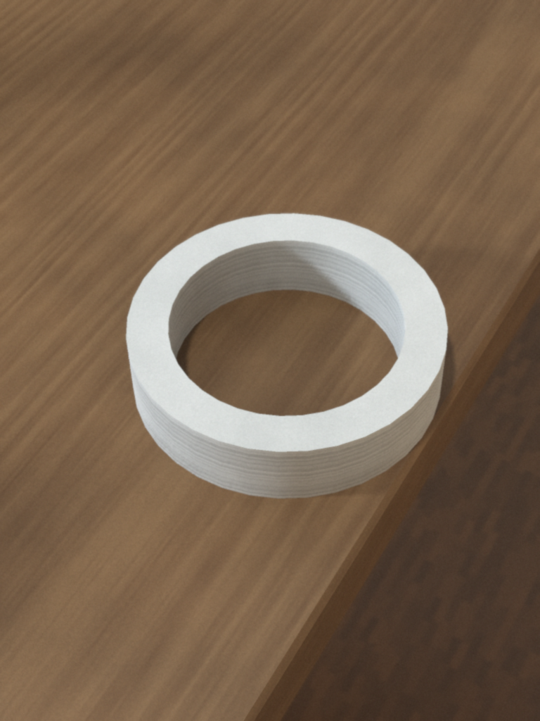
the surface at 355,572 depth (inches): 15.5
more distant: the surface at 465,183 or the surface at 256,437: surface at 465,183
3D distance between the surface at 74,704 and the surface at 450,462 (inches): 46.0
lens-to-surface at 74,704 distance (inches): 14.0
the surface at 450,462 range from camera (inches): 58.8
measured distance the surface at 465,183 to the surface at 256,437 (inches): 6.4
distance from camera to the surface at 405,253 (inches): 17.1
